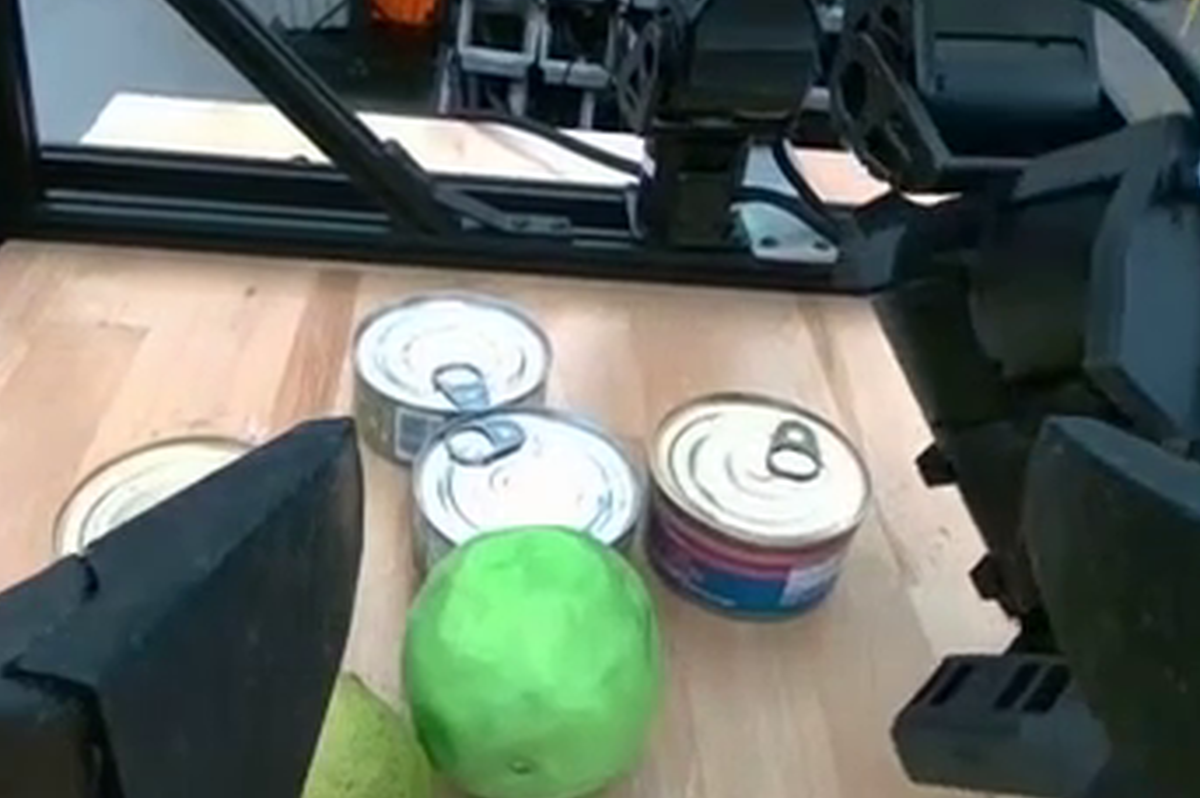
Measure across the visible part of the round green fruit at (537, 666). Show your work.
Actual size ≈ 7.4 cm
Edges: (404, 666), (659, 666)
Size in pixels = 659 - 404 = 255 px
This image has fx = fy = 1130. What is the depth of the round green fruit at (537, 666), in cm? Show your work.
Depth = focal length × actual size / size in pixels = 1130 × 7.4 / 255 = 32.8 cm
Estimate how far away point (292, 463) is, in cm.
9.2
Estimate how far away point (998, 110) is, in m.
0.31
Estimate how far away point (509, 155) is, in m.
0.71
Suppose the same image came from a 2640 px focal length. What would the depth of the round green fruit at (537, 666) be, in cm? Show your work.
Depth = focal length × actual size / size in pixels = 2640 × 7.4 / 255 = 76.6 cm
